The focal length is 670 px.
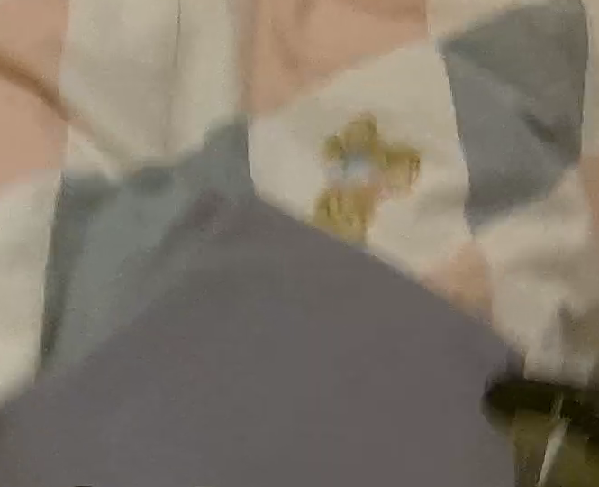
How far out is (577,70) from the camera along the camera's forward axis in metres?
0.429

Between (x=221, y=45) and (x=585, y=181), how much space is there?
25.3cm

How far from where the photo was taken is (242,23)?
0.373 meters

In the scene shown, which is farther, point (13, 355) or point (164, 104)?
point (164, 104)

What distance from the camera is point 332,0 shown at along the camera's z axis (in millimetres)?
416

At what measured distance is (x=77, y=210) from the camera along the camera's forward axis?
0.975ft

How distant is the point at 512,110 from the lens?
1.307 feet

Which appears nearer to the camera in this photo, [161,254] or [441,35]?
[161,254]

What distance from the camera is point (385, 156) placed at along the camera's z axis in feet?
1.210

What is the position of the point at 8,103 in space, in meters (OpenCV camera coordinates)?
(-0.144, -0.075, 0.314)

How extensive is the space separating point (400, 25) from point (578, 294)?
19.8cm

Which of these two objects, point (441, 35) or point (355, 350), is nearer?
point (355, 350)

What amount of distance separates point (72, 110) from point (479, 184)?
224 millimetres

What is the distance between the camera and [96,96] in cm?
32.4

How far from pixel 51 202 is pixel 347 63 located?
0.190 meters

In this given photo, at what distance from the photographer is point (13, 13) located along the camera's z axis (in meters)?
0.319

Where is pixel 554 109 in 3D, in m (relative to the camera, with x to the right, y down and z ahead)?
(0.171, -0.091, 0.417)

